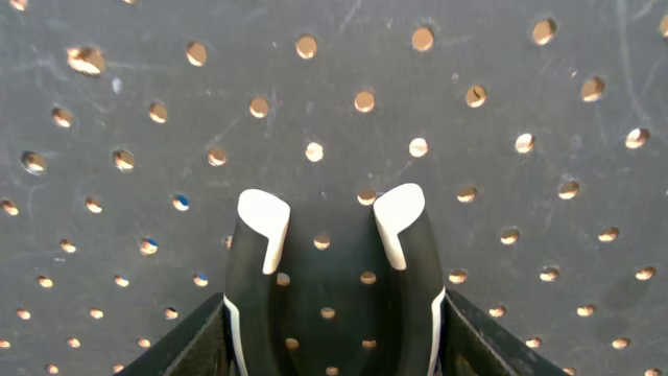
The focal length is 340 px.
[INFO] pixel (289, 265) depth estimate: 3.8 in.
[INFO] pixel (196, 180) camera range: 3.5 in.
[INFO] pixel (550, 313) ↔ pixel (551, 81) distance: 2.7 in.
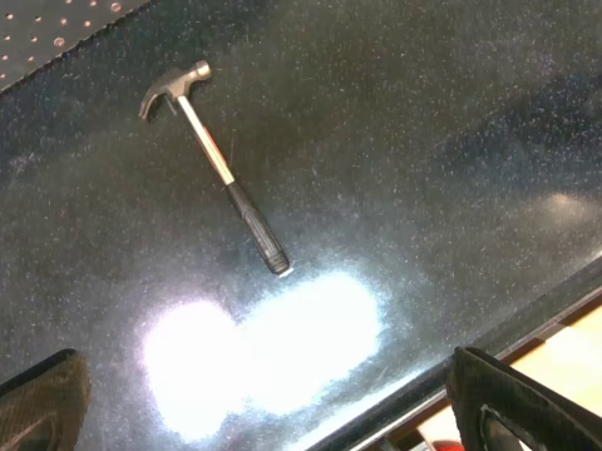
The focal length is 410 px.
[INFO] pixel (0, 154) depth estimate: 12.5 in.
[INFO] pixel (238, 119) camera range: 13.2 in.
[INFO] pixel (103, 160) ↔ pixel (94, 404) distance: 7.9 in.
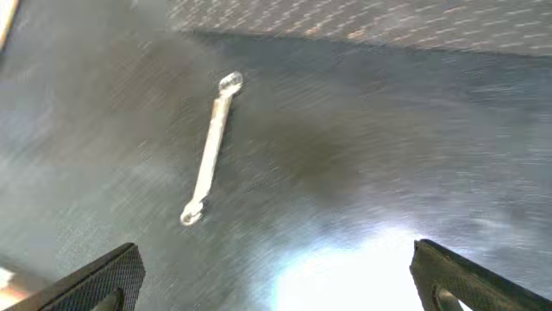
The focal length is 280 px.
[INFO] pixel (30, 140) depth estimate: 17.3 in.
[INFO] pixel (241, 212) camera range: 13.2 in.
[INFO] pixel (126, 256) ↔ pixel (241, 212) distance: 9.7 in.
